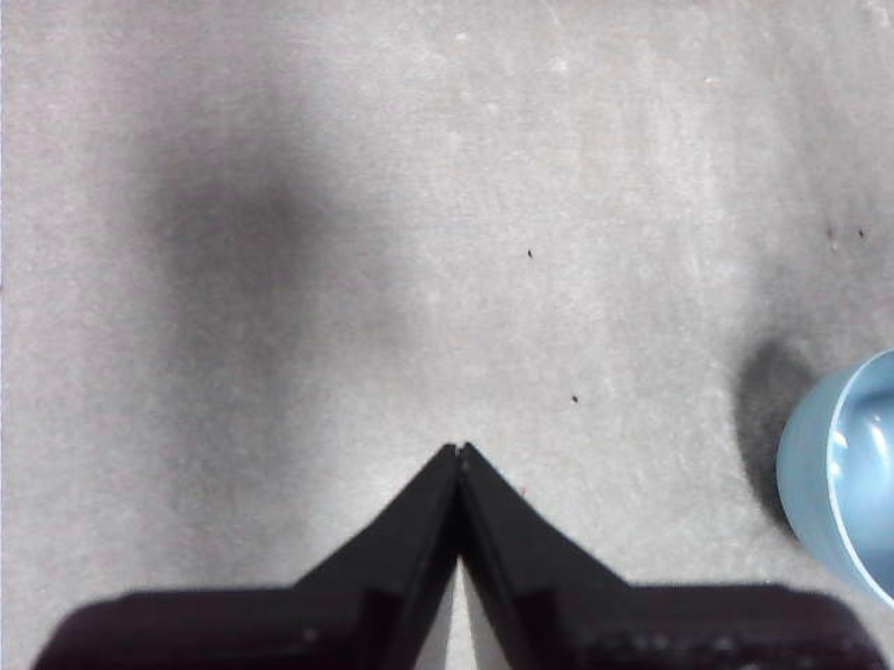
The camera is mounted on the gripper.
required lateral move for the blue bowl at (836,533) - Right.
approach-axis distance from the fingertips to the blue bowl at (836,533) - 11.1 centimetres.
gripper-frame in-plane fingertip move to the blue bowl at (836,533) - 15.4 centimetres right and 9.7 centimetres down.
